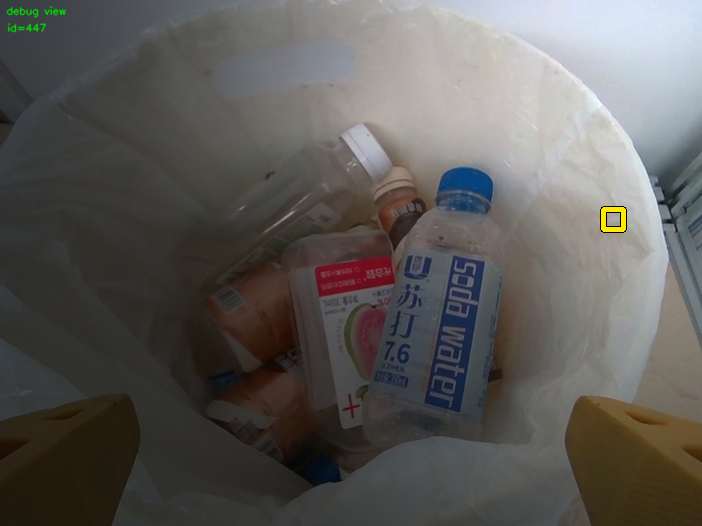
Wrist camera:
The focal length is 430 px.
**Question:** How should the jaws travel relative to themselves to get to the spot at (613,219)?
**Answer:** right 10.6 cm, up 0.9 cm, forward 9.5 cm

